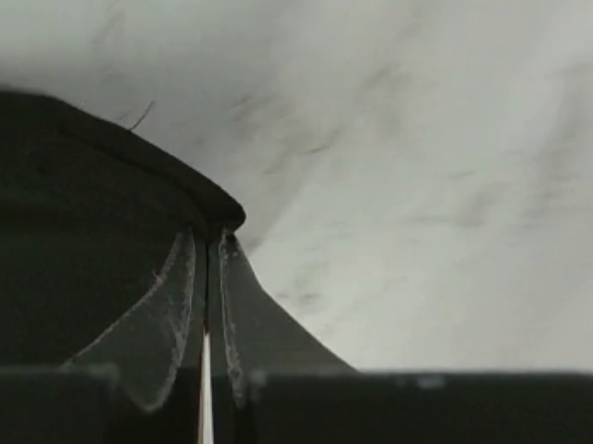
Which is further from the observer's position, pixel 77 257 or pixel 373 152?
pixel 373 152

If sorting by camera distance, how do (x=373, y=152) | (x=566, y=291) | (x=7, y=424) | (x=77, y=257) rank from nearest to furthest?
(x=7, y=424) → (x=77, y=257) → (x=373, y=152) → (x=566, y=291)

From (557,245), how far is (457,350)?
0.063 meters

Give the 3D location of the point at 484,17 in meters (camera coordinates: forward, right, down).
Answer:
(0.250, 0.069, -0.076)

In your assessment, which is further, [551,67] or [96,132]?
[551,67]

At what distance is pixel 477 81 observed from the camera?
0.853 feet

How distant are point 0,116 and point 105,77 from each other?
37 mm

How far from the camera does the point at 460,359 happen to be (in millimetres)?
314

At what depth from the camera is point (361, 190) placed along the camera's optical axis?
0.871ft

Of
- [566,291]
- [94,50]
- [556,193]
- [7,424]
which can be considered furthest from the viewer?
[566,291]

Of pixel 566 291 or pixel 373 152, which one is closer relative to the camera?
pixel 373 152

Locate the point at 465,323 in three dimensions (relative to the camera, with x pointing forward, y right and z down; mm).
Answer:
(307, 73, 43)

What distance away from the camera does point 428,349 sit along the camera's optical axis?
0.307 metres

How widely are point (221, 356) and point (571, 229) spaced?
25.1 cm

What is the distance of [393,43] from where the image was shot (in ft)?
0.802

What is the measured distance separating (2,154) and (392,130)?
143 millimetres

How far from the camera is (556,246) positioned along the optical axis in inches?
11.91

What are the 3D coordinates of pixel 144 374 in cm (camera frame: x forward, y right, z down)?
(7.6, -1.7, 1.7)

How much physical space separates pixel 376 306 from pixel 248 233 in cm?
6.7

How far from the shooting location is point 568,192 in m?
0.292

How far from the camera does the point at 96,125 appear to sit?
225mm

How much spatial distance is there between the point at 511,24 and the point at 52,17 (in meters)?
0.167

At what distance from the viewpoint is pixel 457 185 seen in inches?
10.89
